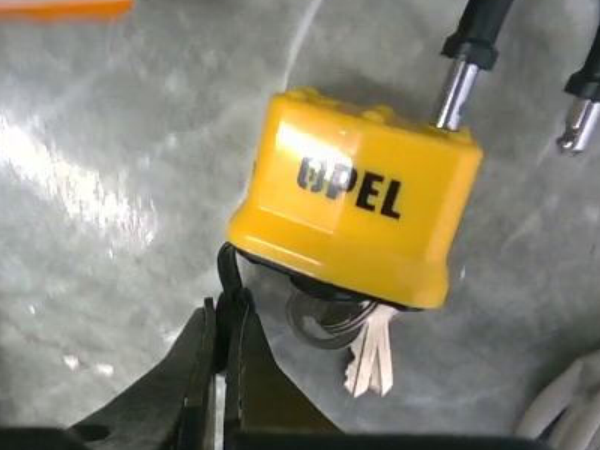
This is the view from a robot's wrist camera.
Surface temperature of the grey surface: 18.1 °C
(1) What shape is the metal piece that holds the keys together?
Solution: A round ring
(2) Is the yellow padlock at column 357, row 201 in excess of 8 centimetres from the lens? Reply YES or NO.
Solution: YES
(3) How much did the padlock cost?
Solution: The photo can't tell us what it cost.
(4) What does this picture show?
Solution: A yellow padlock marked OPEL, with keys on a ring at its lower end, lies on a grey surface near the dark jaws of a gripper.
(5) Identify the one closer to the camera: pixel column 518, row 306 or pixel column 137, row 429.
Solution: pixel column 137, row 429
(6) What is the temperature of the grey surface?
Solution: The grey surface is at 18.1 °C.
(7) Tell me the distance from the viewpoint to the key at column 368, row 356. In cm, please.
Solution: 15.7
